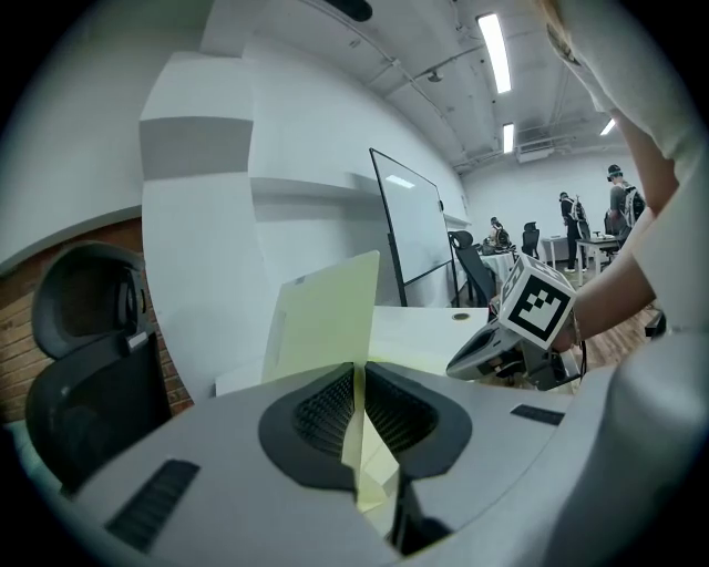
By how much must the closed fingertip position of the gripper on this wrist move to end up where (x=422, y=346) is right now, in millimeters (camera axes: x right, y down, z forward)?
(177, 124, 315)

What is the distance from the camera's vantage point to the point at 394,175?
102.0 cm

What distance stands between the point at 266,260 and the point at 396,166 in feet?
3.51

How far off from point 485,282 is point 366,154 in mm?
1347

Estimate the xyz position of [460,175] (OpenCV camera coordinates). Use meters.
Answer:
(2.858, -2.905, 3.651)

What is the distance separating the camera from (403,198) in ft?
3.51

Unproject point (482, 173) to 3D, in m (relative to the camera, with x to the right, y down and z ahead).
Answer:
(3.325, -2.849, 3.275)

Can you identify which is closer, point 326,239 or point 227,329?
point 227,329

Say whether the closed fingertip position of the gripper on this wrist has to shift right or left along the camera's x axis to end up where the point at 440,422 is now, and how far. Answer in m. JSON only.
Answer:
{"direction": "right", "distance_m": 0.023}

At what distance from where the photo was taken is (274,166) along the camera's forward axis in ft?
2.03

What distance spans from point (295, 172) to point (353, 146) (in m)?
0.60

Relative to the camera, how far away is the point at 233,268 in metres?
0.50

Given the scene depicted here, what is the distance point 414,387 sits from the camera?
7.2 centimetres

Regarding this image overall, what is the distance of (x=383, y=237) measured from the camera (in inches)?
52.94

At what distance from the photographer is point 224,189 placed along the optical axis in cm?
46.6

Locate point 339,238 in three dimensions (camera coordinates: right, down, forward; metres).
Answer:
(-0.100, -0.274, 1.033)

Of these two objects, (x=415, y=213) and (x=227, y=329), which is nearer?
(x=227, y=329)

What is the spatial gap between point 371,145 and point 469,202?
3963mm

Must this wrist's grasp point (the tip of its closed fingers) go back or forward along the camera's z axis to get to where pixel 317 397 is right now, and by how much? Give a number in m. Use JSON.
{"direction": "back", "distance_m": 0.040}

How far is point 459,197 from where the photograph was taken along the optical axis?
3.17m

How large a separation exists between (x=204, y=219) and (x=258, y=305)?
0.35 meters

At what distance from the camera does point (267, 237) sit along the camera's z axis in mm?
735

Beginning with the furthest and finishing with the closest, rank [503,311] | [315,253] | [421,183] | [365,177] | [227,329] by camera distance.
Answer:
1. [421,183]
2. [365,177]
3. [315,253]
4. [227,329]
5. [503,311]

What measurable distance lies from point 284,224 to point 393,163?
879mm

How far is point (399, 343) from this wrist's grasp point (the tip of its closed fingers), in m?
0.40

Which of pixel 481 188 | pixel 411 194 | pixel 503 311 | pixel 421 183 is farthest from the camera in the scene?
pixel 481 188
